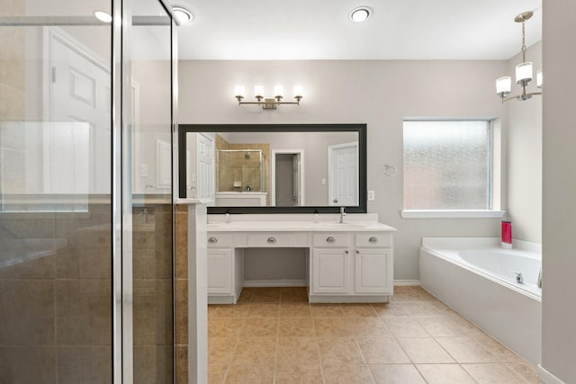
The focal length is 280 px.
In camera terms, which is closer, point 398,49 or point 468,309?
point 468,309

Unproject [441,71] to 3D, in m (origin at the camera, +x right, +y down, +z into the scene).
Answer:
(1.73, -1.36, 3.12)

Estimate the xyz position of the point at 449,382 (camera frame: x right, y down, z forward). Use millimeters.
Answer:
(928, 1096, 1590)

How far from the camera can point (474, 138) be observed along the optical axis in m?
3.28

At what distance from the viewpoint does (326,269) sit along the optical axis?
2.65m

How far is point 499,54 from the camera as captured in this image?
9.80 feet

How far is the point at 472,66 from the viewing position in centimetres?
312

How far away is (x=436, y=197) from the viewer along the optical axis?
3.28 meters

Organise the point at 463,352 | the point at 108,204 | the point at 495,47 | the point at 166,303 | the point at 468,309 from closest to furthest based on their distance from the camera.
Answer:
1. the point at 108,204
2. the point at 166,303
3. the point at 463,352
4. the point at 468,309
5. the point at 495,47

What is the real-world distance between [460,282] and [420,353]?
2.97ft

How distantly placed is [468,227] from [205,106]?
10.8ft

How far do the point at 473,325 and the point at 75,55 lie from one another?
2961mm

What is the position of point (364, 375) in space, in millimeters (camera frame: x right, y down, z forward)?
(454, 1096, 1651)

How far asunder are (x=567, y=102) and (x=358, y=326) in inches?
78.0

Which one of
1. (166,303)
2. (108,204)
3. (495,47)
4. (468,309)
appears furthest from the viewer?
(495,47)

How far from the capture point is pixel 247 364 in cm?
177

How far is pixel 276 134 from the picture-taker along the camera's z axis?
314 cm

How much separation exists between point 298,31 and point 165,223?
2210mm

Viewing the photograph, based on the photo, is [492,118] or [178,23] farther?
[492,118]

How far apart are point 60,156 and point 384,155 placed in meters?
2.94

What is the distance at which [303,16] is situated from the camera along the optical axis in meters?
2.35

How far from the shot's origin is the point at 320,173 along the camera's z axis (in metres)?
3.12
